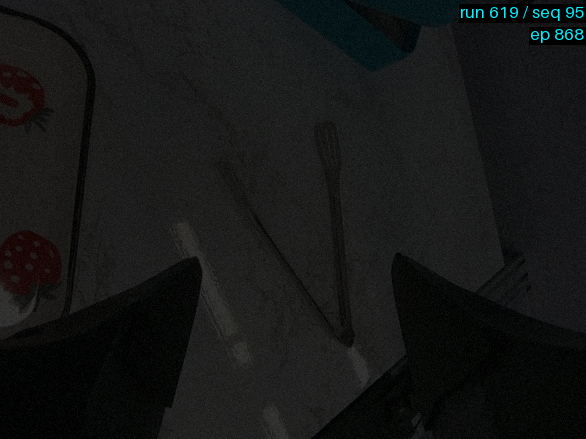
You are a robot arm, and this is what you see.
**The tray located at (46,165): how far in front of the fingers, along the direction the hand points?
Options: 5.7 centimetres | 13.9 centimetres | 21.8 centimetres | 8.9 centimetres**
13.9 centimetres

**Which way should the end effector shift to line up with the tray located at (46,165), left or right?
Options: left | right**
left

